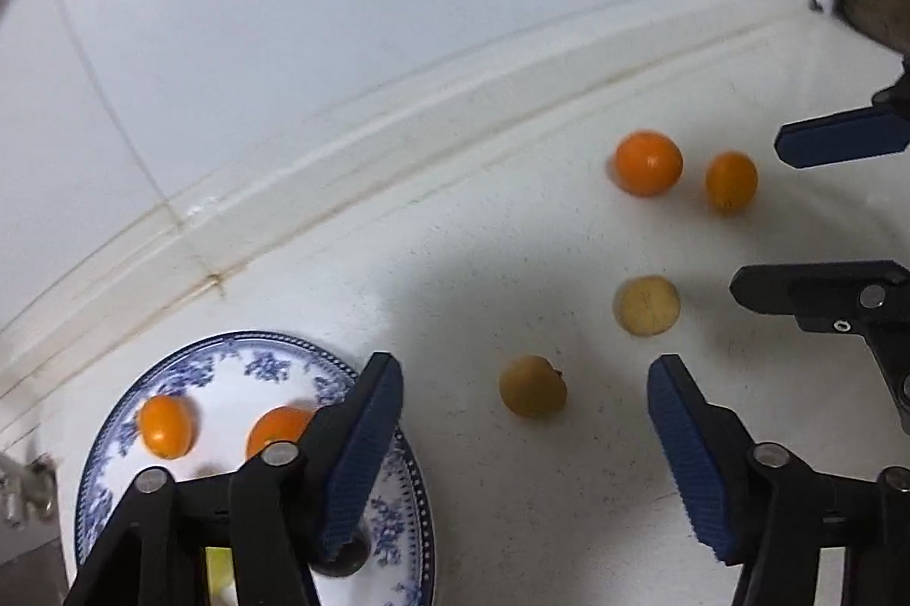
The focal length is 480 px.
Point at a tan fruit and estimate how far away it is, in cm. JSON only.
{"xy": [532, 386], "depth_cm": 18.1}
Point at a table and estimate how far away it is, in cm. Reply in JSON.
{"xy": [530, 566], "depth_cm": 14.8}
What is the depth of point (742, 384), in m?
0.19
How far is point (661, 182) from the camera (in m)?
0.26
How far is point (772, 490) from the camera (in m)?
0.07
